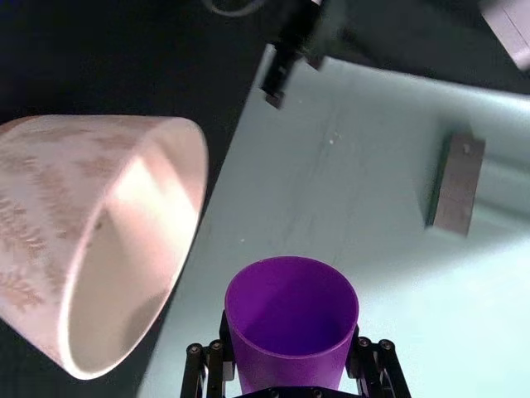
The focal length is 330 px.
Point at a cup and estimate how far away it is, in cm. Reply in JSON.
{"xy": [102, 192], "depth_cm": 11.3}
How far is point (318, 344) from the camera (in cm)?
16.2
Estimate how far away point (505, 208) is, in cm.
83.8
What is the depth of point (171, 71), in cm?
29.1
